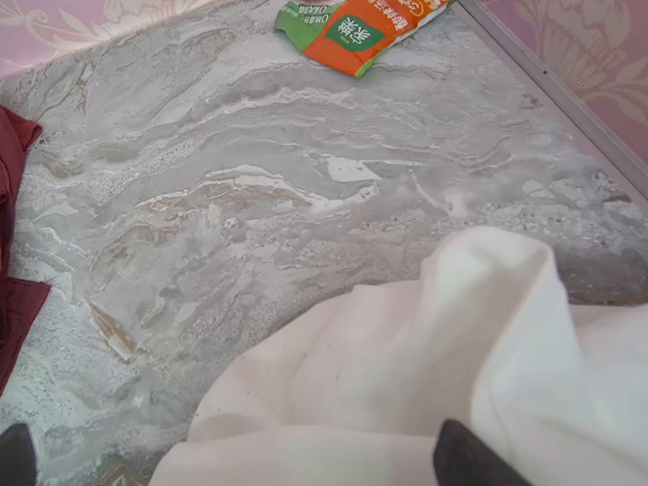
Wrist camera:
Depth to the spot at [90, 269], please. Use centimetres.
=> 25.9 cm.
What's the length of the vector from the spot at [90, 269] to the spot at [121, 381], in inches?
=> 3.1 in.
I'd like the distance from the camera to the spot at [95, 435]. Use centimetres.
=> 21.3 cm.
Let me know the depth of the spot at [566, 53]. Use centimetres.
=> 37.4 cm.
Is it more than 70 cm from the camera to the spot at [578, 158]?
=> No.
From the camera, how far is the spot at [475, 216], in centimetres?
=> 27.5 cm.
